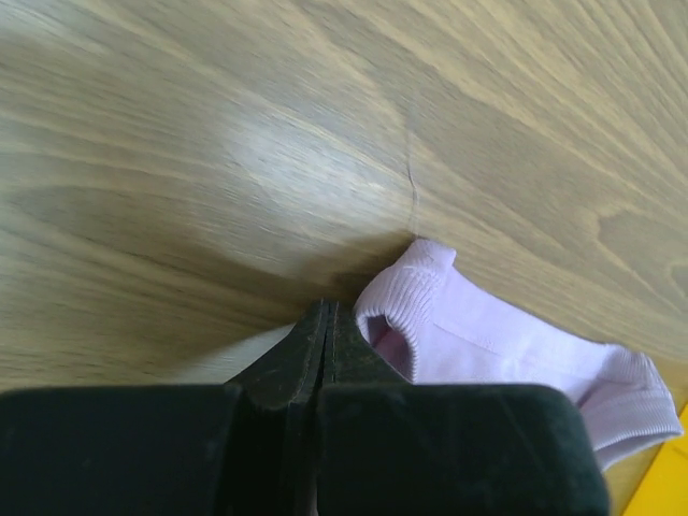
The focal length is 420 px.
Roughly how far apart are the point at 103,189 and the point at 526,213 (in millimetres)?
166

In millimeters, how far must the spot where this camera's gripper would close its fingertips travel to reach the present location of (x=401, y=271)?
30

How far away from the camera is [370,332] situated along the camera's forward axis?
0.160m

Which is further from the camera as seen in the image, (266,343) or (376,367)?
(266,343)

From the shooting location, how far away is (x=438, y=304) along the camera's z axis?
17.9 cm

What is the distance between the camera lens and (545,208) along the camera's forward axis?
196mm

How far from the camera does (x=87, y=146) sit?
0.341 ft

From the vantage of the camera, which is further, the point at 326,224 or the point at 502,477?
the point at 326,224

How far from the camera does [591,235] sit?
222 mm

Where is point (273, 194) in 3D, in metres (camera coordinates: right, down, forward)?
(-0.023, -0.022, 0.131)

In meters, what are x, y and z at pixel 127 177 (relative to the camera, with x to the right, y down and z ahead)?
(-0.058, -0.023, 0.110)

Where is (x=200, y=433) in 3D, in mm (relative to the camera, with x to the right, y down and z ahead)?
(-11, 13, 32)

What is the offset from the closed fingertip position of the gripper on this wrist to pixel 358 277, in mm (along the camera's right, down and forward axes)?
(10, -11, 8)

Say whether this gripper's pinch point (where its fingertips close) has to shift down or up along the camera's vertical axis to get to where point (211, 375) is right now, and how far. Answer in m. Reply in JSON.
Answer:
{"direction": "down", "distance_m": 0.022}

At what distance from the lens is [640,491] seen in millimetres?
401

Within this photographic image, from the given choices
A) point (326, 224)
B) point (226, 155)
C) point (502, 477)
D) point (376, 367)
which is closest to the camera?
point (502, 477)

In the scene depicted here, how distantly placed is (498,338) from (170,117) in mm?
174

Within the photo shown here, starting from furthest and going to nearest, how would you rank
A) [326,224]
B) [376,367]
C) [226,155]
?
[326,224] > [226,155] > [376,367]

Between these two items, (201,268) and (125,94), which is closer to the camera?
(125,94)

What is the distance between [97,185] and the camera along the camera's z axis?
10.8 cm

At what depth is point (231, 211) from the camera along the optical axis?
12.6cm

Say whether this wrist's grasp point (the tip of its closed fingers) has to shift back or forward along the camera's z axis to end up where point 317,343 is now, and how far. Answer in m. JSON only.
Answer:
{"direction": "back", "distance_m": 0.048}

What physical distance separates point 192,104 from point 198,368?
0.082m

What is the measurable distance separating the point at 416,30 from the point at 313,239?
0.076 m

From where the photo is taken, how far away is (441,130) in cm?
15.3

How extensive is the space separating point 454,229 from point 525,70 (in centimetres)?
6.7
